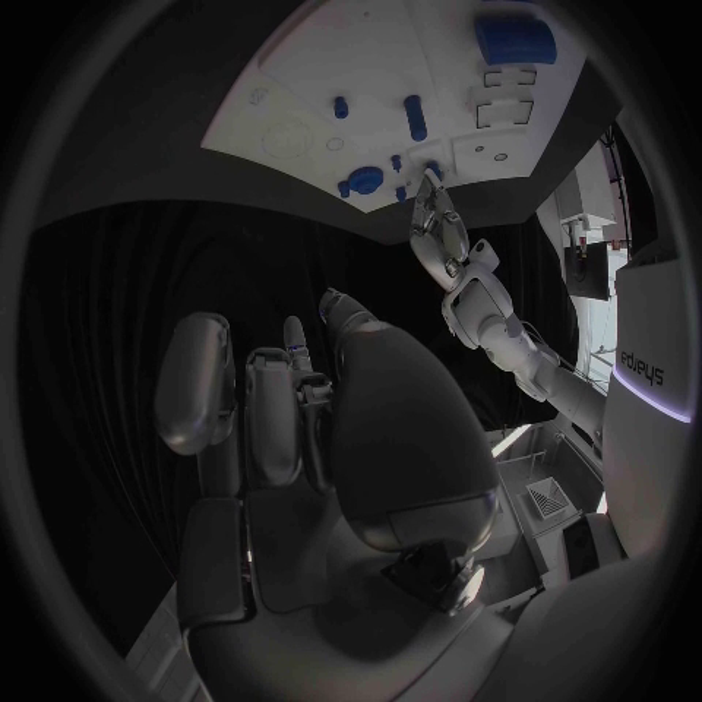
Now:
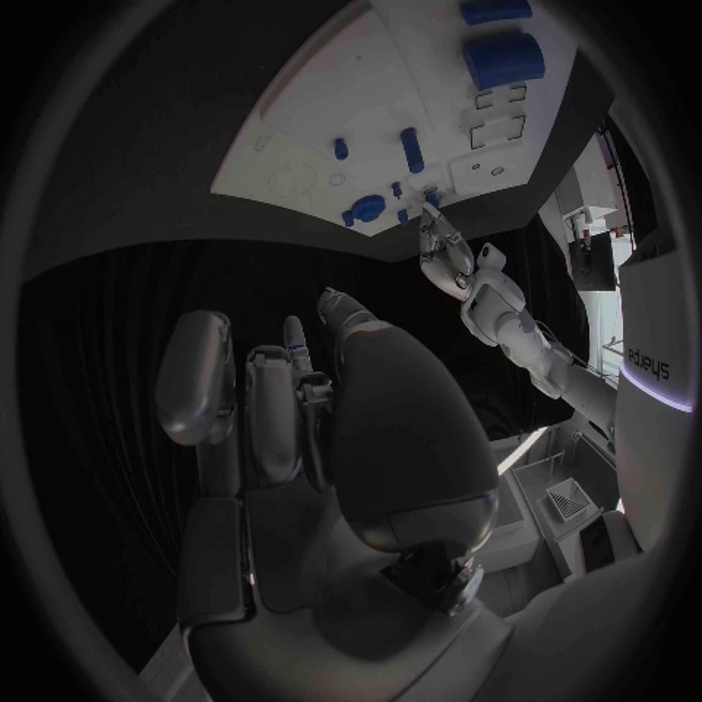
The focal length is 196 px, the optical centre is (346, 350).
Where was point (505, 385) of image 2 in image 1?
[492, 379]
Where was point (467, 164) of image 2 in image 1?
[470, 145]
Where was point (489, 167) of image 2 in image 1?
[492, 152]
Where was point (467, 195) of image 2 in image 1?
[467, 179]
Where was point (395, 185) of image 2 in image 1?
[395, 157]
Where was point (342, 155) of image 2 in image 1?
[342, 114]
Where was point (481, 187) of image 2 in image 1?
[483, 173]
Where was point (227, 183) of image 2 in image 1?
[219, 138]
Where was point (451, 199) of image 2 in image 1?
[451, 181]
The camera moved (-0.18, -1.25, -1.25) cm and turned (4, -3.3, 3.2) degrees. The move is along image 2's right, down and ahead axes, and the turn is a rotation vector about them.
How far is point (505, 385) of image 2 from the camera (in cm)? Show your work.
Same point in image 1: (492, 379)
Lens distortion: too large to triangulate
Depth ≈ 98.1 cm
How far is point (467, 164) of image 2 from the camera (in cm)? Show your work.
Same point in image 1: (470, 145)
Lens distortion: too large to triangulate
Depth ≈ 20.4 cm
